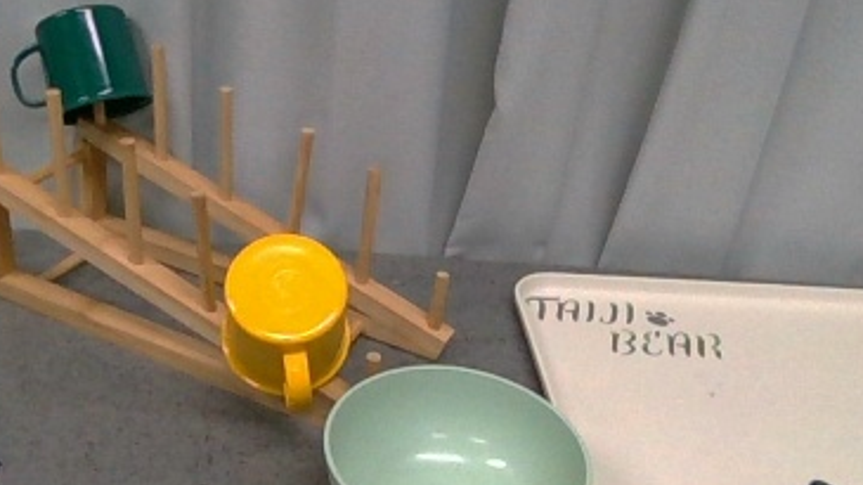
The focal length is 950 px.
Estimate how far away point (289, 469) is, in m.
0.546
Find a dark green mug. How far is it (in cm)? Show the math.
Pixel: (86, 60)
Opposite edges: (71, 10), (86, 118)
Apparent size = √((86 − 71)² + (118 − 10)²) = 109 px
Real size ≈ 7.4 cm
Distance from the camera = focal length × real size ÷ apparent size = 950 × 7.4 ÷ 109 = 64.5 cm
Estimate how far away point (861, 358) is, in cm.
68.9
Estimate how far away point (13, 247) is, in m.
0.677
